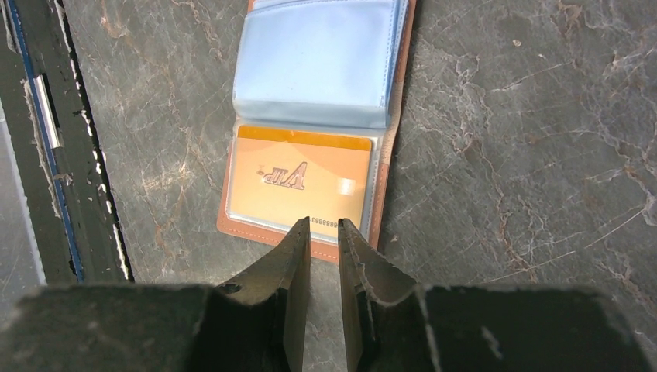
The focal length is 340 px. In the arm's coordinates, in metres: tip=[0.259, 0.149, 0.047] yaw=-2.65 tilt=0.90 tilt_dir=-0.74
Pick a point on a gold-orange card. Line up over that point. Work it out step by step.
Gold-orange card: at (297, 170)
Where the gripper would land: (352, 213)
Error right in the image ≈ -0.028 m
Error up in the image ≈ 0.024 m
Image right, in the arm's axes = (cos(yaw), sin(yaw)) = (cos(-2.65), sin(-2.65)) = (-0.882, -0.472)
Image up, in the arm's axes = (-sin(yaw), cos(yaw)) = (0.472, -0.882)
Move = error right × image right + error up × image up = -0.028 × (-0.882, -0.472) + 0.024 × (0.472, -0.882) = (0.036, -0.008) m
New position = tip + move = (0.259, 0.149) + (0.036, -0.008) = (0.295, 0.141) m
Length of the move = √(0.036² + (-0.008)²) = 0.037 m
Lined up before moving (within 0.02 m)? 0.037 ≥ 0.02, so no
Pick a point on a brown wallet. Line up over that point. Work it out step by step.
Brown wallet: at (235, 228)
Where the gripper would land: (352, 213)
Error right in the image ≈ -0.074 m
Error up in the image ≈ -0.013 m
Image right, in the arm's axes = (cos(yaw), sin(yaw)) = (cos(-2.65), sin(-2.65)) = (-0.882, -0.472)
Image up, in the arm's axes = (-sin(yaw), cos(yaw)) = (0.472, -0.882)
Move = error right × image right + error up × image up = -0.074 × (-0.882, -0.472) + (-0.013) × (0.472, -0.882) = (0.059, 0.046) m
New position = tip + move = (0.259, 0.149) + (0.059, 0.046) = (0.318, 0.195) m
Length of the move = √(0.059² + 0.046²) = 0.075 m
Lined up before moving (within 0.02 m)? 0.075 ≥ 0.02, so no
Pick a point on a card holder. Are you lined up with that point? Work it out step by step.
Card holder: at (318, 44)
Where the gripper would land: (352, 213)
Error right in the image ≈ -0.015 m
Error up in the image ≈ 0.089 m
Image right, in the arm's axes = (cos(yaw), sin(yaw)) = (cos(-2.65), sin(-2.65)) = (-0.882, -0.472)
Image up, in the arm's axes = (-sin(yaw), cos(yaw)) = (0.472, -0.882)
Move = error right × image right + error up × image up = -0.015 × (-0.882, -0.472) + 0.089 × (0.472, -0.882) = (0.055, -0.071) m
New position = tip + move = (0.259, 0.149) + (0.055, -0.071) = (0.314, 0.078) m
Length of the move = √(0.055² + (-0.071)²) = 0.090 m
Lined up (within 0.02 m)? 0.090 ≥ 0.02, so no
